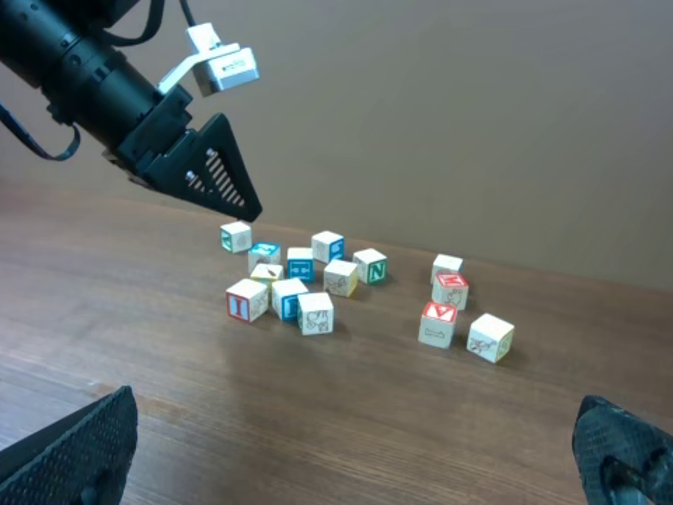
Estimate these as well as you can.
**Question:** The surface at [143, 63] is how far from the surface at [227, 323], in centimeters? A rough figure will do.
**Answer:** Approx. 44 cm

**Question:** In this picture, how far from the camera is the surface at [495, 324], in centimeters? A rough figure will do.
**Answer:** Approx. 42 cm

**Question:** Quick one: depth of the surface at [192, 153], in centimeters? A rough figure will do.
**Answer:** Approx. 30 cm

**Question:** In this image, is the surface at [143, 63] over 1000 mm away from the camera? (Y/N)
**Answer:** N

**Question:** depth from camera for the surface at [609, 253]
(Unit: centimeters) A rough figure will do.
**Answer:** Approx. 55 cm

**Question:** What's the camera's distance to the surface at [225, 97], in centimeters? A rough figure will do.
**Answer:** Approx. 65 cm

